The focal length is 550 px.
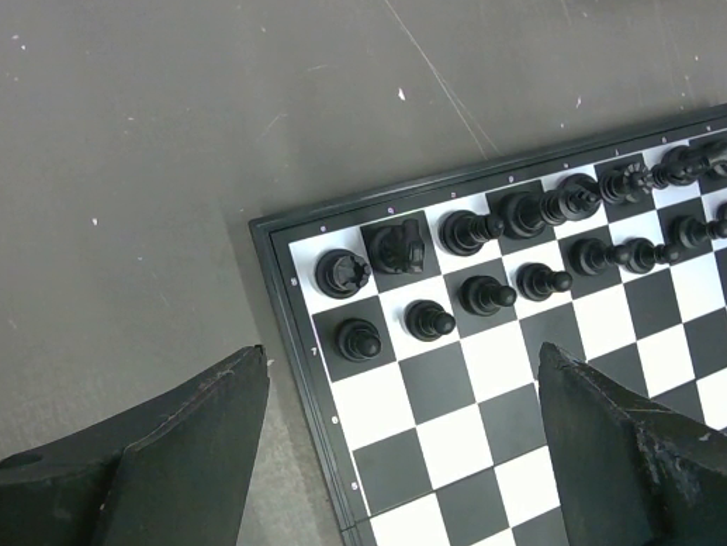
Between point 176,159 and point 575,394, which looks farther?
point 176,159

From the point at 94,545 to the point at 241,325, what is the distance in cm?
21.3

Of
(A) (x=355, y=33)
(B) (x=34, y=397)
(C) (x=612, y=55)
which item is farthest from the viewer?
(C) (x=612, y=55)

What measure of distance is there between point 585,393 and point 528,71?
0.264 meters

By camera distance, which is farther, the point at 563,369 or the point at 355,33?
the point at 355,33

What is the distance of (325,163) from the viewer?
0.292 meters

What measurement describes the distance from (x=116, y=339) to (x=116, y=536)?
211mm

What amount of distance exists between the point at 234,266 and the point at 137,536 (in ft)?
0.681

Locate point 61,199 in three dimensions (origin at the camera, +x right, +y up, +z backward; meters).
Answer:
(-0.140, 0.034, -0.263)

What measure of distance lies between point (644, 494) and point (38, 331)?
0.865 feet

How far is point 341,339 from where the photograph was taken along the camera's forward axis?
0.264m

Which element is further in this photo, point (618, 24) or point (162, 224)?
point (618, 24)

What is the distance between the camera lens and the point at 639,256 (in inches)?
11.73

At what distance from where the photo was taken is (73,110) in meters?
0.266

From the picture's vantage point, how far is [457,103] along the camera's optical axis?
1.017ft

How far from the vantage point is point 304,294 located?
268 mm

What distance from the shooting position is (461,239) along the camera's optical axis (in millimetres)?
272

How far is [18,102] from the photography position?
0.260m

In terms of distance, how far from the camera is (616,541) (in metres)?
0.089

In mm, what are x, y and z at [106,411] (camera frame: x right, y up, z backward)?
(-122, -66, -265)

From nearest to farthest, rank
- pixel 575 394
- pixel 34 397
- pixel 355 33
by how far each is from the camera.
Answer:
pixel 575 394
pixel 34 397
pixel 355 33

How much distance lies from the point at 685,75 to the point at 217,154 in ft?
0.982

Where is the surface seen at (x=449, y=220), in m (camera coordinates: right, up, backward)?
(0.043, 0.026, -0.276)
